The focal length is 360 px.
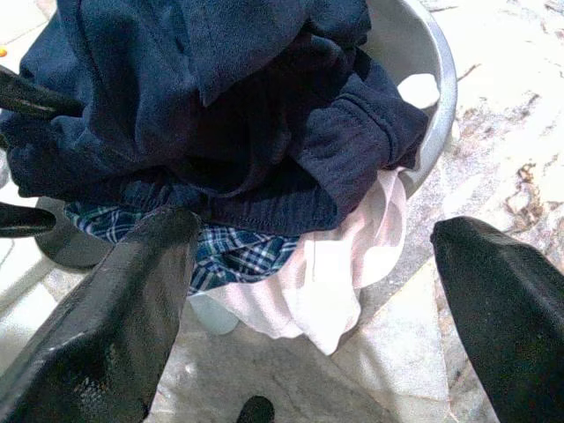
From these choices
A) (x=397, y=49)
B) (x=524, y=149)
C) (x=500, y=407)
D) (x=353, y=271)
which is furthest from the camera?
(x=524, y=149)

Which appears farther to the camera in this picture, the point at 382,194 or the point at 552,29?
the point at 552,29

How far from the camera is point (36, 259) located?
83.0 centimetres

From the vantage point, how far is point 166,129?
0.132 metres

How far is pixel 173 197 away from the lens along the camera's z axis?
0.671 ft

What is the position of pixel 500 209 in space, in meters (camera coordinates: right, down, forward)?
(0.518, -0.004, 0.837)

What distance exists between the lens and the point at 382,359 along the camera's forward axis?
0.717 metres

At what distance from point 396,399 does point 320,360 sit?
16.1cm

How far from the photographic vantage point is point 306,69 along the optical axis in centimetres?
18.3

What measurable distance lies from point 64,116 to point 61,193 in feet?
0.215

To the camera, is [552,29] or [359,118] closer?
[359,118]

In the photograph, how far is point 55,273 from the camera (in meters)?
0.817

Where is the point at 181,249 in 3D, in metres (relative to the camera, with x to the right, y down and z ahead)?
(-0.024, 0.009, 0.085)

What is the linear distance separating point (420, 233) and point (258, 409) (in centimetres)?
51.0

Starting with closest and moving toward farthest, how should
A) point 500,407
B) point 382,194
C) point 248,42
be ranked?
point 500,407, point 248,42, point 382,194

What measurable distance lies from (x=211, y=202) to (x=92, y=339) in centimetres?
15.6

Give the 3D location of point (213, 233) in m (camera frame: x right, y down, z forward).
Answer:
(-0.041, 0.014, 0.209)

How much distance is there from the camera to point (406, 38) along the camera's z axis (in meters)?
0.318

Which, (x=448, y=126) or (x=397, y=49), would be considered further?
(x=397, y=49)

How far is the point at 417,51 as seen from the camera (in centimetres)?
30.8

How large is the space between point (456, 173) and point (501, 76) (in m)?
0.372

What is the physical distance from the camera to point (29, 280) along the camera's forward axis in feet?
2.662

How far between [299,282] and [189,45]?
0.149 meters
